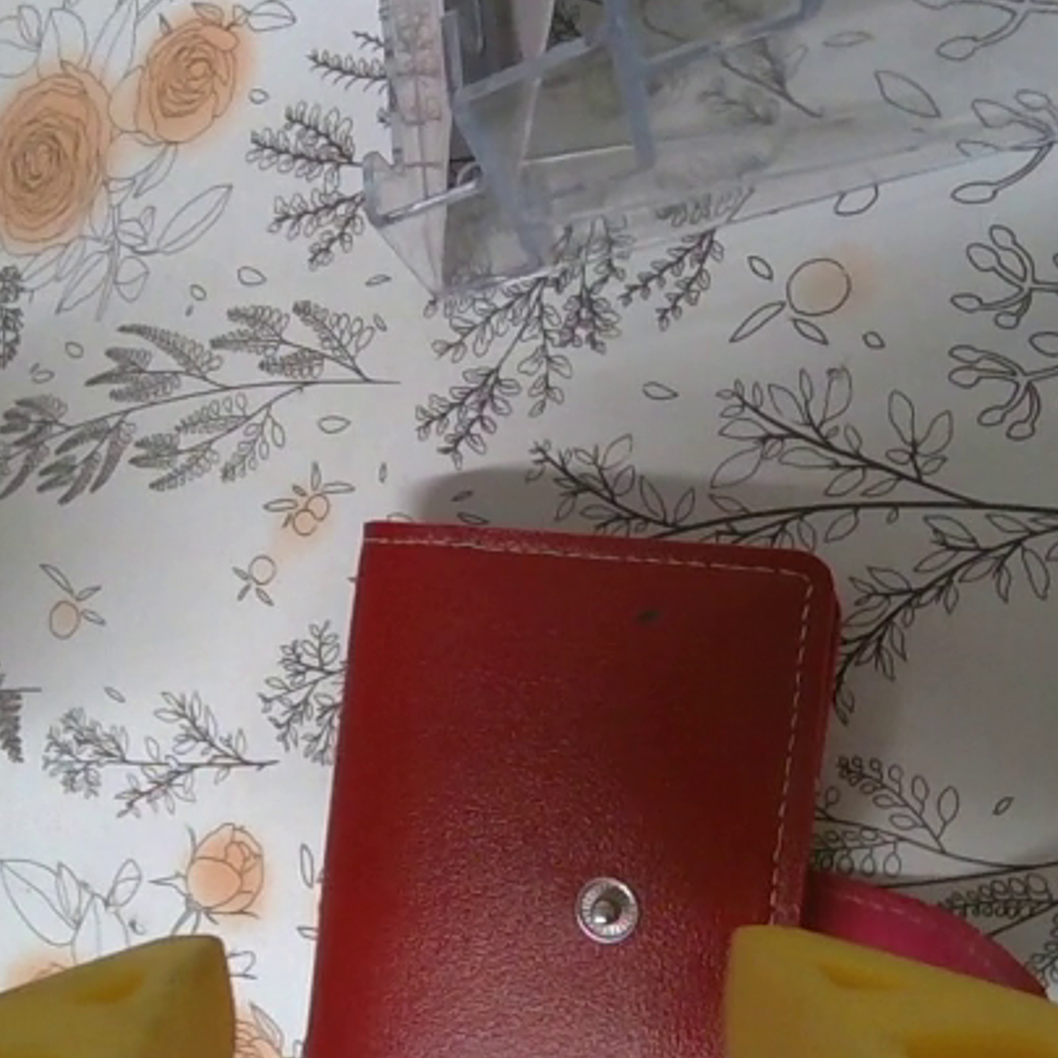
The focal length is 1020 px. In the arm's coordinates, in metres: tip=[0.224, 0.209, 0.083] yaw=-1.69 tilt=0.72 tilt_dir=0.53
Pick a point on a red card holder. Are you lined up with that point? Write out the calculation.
Red card holder: pixel (578, 709)
Spot straight below the gripper: (646, 890)
Error right in the image: about -0.009 m
Error up in the image: about 0.024 m
Image right, in the arm's axes = (cos(yaw), sin(yaw)) = (cos(-1.69), sin(-1.69)) = (-0.119, -0.993)
Image up, in the arm's axes = (-sin(yaw), cos(yaw)) = (0.993, -0.119)
Move = error right * image right + error up * image up = -0.009 * (-0.119, -0.993) + 0.024 * (0.993, -0.119) = (0.025, 0.006) m
Target = tip + move = (0.224, 0.209) + (0.025, 0.006) = (0.249, 0.215) m
Length of the move = sqrt(0.025^2 + 0.006^2) = 0.026 m
Lined up (within 0.02 m)? 0.026 >= 0.02, so no
